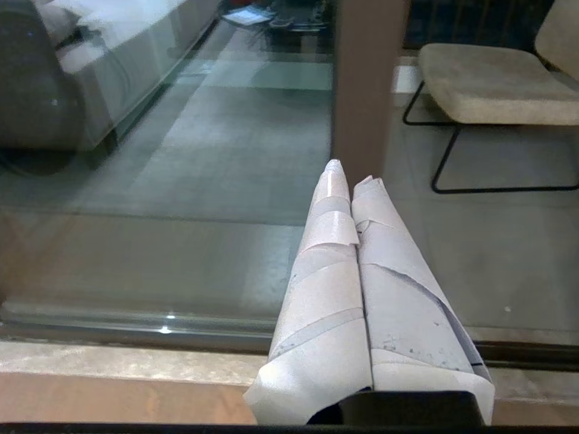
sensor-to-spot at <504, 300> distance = 1209 millimeters.
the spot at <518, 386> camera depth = 978 millimeters.
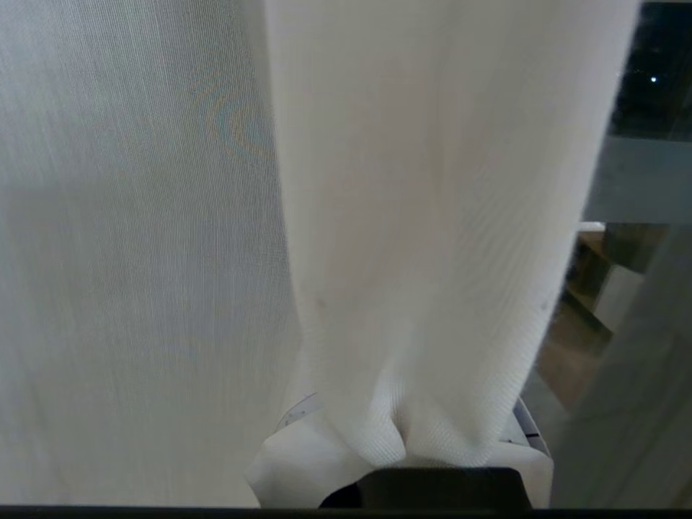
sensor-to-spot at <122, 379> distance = 390 millimeters.
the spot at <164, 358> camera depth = 378 millimeters.
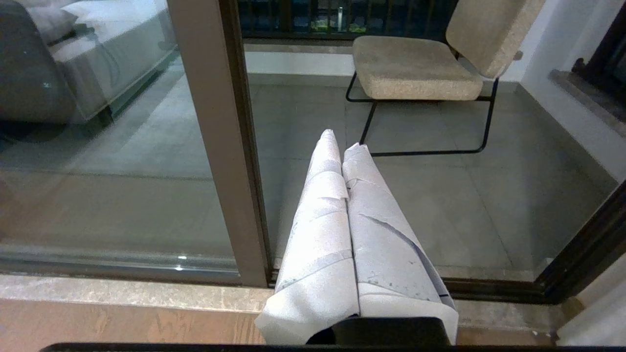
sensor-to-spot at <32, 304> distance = 1020 millimeters.
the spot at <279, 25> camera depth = 2120 millimeters.
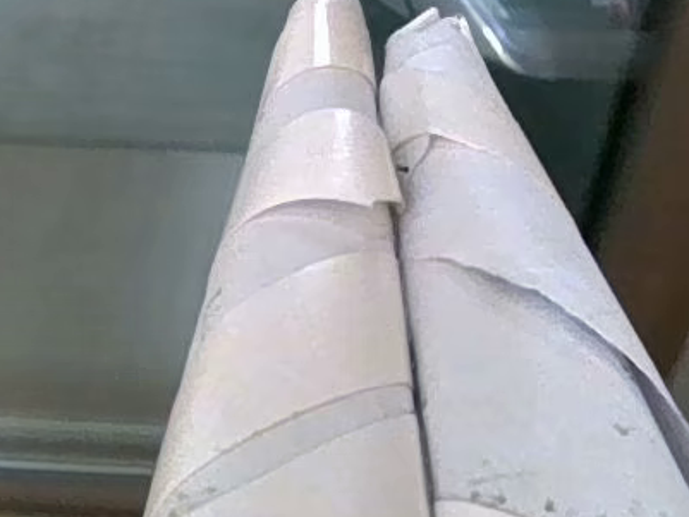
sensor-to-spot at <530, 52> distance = 720 millimeters.
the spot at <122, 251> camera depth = 874 millimeters.
